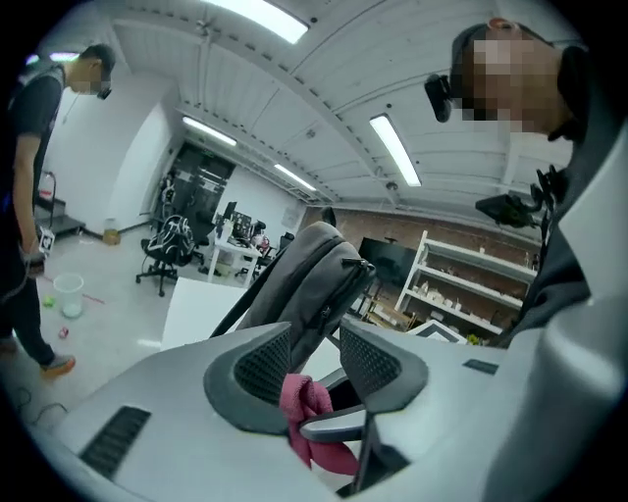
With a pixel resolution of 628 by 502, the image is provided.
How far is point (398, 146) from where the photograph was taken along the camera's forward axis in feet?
4.397

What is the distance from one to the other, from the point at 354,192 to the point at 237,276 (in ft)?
11.854

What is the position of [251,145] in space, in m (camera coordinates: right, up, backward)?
(-1.461, 2.399, -2.849)

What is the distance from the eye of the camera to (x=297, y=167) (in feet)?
11.937

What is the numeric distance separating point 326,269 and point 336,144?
2.859m

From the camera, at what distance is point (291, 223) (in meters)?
5.139

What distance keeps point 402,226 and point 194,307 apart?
11.787 feet

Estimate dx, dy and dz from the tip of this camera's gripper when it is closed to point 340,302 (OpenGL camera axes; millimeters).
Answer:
(22, -11, -63)

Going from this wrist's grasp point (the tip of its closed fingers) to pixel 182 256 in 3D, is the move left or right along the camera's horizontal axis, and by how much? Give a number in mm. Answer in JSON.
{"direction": "left", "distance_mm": 1548}

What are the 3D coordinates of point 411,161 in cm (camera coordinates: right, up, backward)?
(118.8, 109.2, -148.0)

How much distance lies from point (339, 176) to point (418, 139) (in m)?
2.177

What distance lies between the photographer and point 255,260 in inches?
74.22

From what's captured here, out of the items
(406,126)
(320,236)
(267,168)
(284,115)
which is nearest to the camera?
(320,236)

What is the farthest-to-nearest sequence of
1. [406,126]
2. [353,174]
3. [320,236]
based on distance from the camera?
[353,174] > [406,126] > [320,236]

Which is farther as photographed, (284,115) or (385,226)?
(385,226)

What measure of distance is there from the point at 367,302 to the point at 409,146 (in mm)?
2947

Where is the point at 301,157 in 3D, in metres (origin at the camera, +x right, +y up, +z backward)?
(-0.314, 2.155, -3.123)

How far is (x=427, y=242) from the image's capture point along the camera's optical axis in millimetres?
2041

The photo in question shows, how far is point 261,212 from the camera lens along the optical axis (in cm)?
458.3

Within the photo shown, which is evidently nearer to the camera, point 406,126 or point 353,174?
point 406,126

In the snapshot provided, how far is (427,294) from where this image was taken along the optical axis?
6.234 feet

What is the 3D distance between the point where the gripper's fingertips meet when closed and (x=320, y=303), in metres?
0.065

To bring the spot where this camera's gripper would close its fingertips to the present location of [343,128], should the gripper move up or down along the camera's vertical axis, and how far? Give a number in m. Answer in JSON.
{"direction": "up", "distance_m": 1.779}

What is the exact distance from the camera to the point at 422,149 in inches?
60.71

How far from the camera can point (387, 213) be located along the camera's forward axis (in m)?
3.386

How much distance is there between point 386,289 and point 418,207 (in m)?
1.925

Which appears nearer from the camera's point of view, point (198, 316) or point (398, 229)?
point (198, 316)
